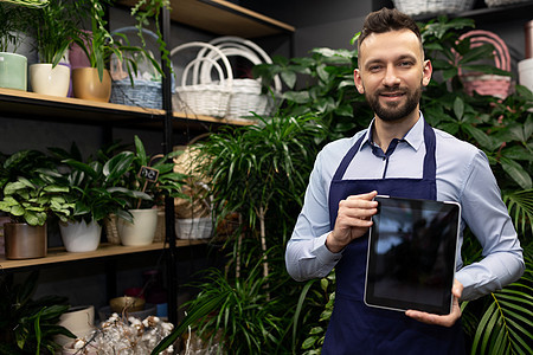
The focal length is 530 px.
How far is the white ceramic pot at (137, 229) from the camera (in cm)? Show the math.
Edges: (117, 227), (156, 227)
Real size ≈ 16.8 cm
Size in pixels = 156 - 117 = 39 px
Distance = focal length × real size / size in pixels = 530 × 16.8 / 39 = 228.3 cm
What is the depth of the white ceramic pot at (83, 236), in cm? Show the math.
Edges: (60, 235), (101, 235)
Real size ≈ 15.6 cm
Size in pixels = 101 - 60 = 41 px
Distance = focal length × real size / size in pixels = 530 × 15.6 / 41 = 201.7 cm
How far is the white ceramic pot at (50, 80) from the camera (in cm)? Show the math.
Edges: (30, 80), (70, 80)
Real size ≈ 14.8 cm
Size in pixels = 70 - 30 = 40 px
Distance = focal length × real size / size in pixels = 530 × 14.8 / 40 = 196.1 cm
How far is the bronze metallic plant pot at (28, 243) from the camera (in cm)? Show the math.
Edges: (4, 240), (47, 240)
Real size ≈ 15.1 cm
Size in pixels = 47 - 4 = 43 px
Distance = focal length × real size / size in pixels = 530 × 15.1 / 43 = 186.1 cm
